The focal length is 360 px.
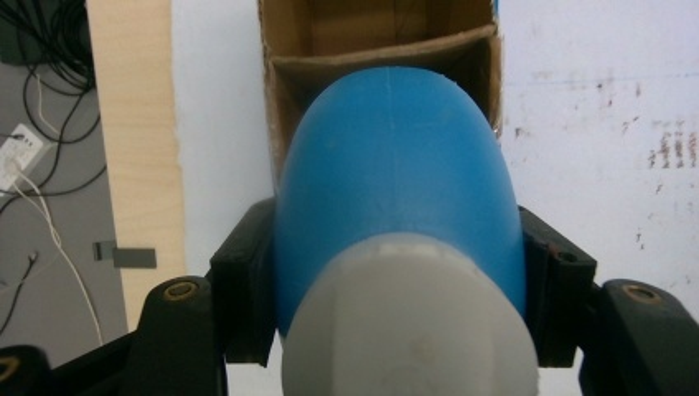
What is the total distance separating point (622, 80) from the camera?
29.9cm

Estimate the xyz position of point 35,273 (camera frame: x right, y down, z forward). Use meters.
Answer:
(-0.965, 0.229, 1.089)

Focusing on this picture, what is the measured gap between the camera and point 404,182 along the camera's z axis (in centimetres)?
7.0

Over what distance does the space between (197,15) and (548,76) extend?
1.025 ft

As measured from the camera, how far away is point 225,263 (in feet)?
0.23

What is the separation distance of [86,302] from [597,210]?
132.5 centimetres

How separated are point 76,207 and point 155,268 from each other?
926 mm

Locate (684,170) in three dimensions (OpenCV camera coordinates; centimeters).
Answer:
(28.8, -2.4, 30.6)

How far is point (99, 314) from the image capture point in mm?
1092

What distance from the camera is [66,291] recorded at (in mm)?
1090

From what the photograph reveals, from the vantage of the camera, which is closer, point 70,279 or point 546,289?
point 546,289

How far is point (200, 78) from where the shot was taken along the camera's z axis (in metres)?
0.33

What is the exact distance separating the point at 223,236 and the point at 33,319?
1.20m

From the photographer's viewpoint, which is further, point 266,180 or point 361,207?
point 266,180

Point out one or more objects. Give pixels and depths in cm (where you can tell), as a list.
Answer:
- cardboard divider [379, 53]
- blue bottle [396, 190]: 6.9 cm

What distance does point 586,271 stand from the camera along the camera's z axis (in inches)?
2.71

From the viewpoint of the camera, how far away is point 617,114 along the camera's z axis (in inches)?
11.92
